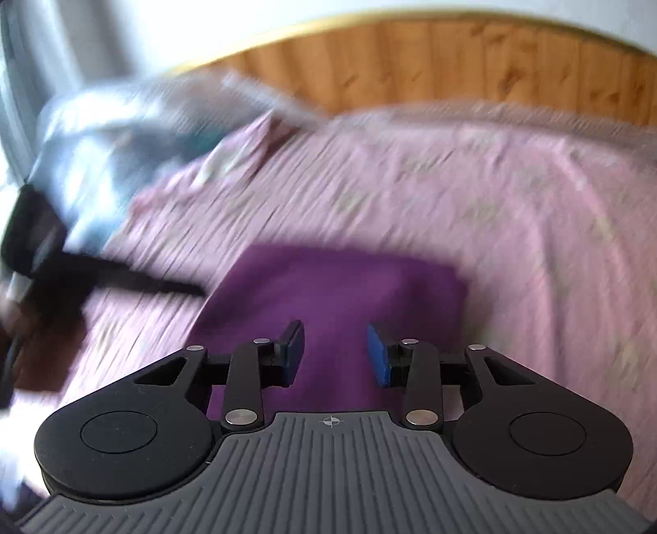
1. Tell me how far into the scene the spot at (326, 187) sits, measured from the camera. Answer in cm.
43.2
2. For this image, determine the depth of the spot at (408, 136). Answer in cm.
47.6
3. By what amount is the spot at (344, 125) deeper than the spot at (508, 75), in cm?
17.0
